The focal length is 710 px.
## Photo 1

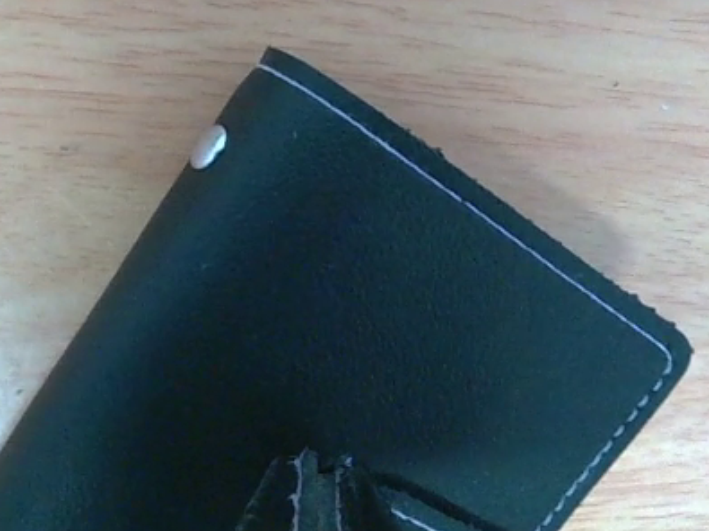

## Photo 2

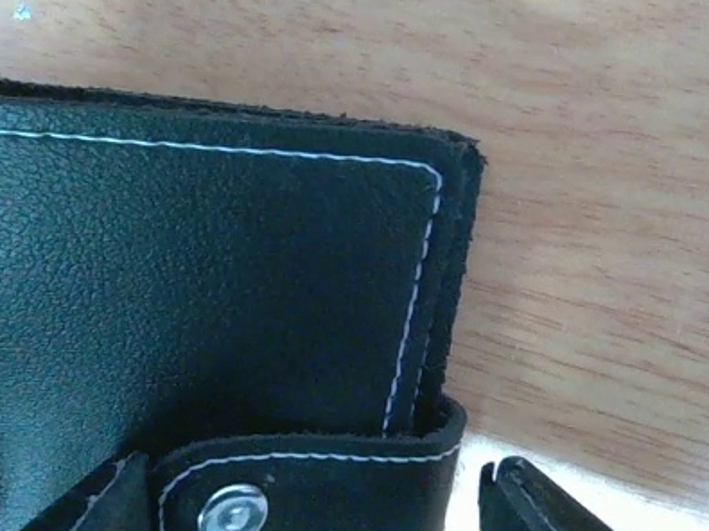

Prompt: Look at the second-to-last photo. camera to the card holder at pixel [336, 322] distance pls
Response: About 95 millimetres.

